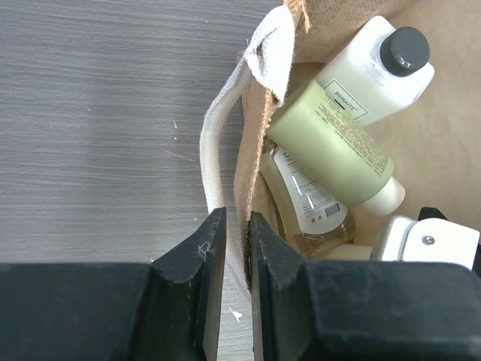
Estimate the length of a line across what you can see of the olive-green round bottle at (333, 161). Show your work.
Real size ≈ 6.5 cm
Opposite edges: (316, 179), (364, 131)
Size in the image = sqrt((364 - 316)^2 + (179 - 131)^2) = 68 px
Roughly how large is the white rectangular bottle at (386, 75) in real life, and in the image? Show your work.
Real size ≈ 7.1 cm
Opposite edges: (351, 41), (414, 102)
Size in the image = sqrt((414 - 351)^2 + (102 - 41)^2) = 88 px
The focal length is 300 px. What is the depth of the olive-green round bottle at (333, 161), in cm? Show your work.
Distance = focal length * real size / size in the image = 300 * 6.5 / 68 = 28.7 cm
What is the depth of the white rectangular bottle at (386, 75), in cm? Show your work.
Distance = focal length * real size / size in the image = 300 * 7.1 / 88 = 24.2 cm
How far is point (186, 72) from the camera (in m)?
0.37
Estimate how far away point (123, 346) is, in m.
0.03
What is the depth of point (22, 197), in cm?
32.5
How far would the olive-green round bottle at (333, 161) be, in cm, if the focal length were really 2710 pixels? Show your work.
Distance = focal length * real size / size in the image = 2710 * 6.5 / 68 = 259.0 cm
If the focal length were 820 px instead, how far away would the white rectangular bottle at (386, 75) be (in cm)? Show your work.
Distance = focal length * real size / size in the image = 820 * 7.1 / 88 = 66.2 cm
